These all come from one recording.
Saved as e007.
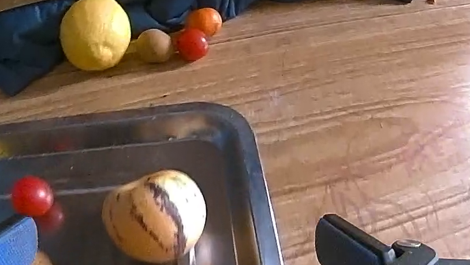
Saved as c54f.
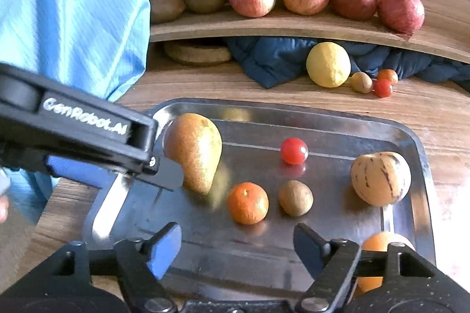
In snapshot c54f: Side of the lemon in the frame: right.
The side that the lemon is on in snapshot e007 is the left.
